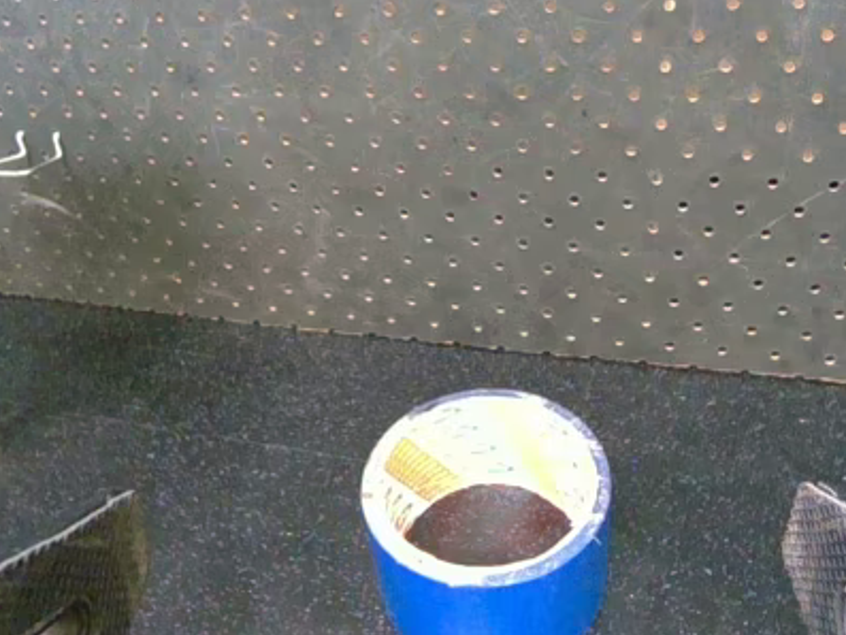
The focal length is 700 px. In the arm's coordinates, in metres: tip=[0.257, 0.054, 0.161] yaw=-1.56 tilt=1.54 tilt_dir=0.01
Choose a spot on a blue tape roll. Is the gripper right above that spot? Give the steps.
Blue tape roll: at (489, 520)
Where the gripper would land: below the image
Offset right in the image ≈ -0.003 m
Offset up in the image ≈ 0.133 m
Image right, in the arm's axes = (cos(yaw), sin(yaw)) = (cos(-1.56), sin(-1.56)) = (0.011, -1.000)
Image up, in the arm's axes = (-sin(yaw), cos(yaw)) = (1.000, 0.011)
Move = offset right × image right + offset up × image up = -0.003 × (0.011, -1.000) + 0.133 × (1.000, 0.011) = (0.133, 0.004) m
Goal = tip + move = (0.257, 0.054) + (0.133, 0.004) = (0.390, 0.058) m
Distance to move = √(0.133² + 0.004²) = 0.133 m
Lined up (within 0.02 m)? 0.133 ≥ 0.02, so no
